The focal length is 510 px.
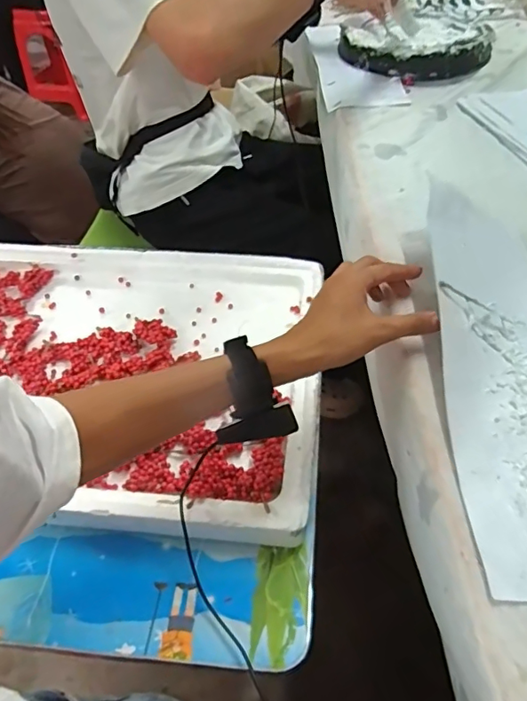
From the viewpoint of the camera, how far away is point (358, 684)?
83.1cm

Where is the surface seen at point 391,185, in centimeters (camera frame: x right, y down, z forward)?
(17.3, -22.2, 67.5)

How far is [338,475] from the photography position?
1.209 metres

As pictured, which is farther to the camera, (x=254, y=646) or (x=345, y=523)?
(x=345, y=523)

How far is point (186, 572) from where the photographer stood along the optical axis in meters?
0.548

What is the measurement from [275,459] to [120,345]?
0.296 metres

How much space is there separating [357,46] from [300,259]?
17.44 inches

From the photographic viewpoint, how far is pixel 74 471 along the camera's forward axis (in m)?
0.352

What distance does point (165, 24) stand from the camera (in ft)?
1.821

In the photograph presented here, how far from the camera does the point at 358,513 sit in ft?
3.649

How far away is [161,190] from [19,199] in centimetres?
60.4

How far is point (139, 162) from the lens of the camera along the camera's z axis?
33.99 inches

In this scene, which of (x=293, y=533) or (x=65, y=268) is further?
(x=65, y=268)

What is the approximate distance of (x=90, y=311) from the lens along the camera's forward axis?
0.807 m

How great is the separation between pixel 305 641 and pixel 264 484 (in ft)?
0.512

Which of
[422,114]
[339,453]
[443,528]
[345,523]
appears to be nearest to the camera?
[443,528]

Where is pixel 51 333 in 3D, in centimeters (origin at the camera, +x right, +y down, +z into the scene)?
(-32.0, -2.6, 76.6)

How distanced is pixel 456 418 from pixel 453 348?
7.1cm

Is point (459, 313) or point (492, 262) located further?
point (492, 262)

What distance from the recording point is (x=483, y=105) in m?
0.835

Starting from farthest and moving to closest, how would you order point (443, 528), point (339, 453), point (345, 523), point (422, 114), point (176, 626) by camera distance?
point (339, 453) → point (345, 523) → point (422, 114) → point (176, 626) → point (443, 528)

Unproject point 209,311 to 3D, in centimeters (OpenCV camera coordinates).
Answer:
(-8.5, -6.1, 79.3)

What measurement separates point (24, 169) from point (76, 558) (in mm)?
1043
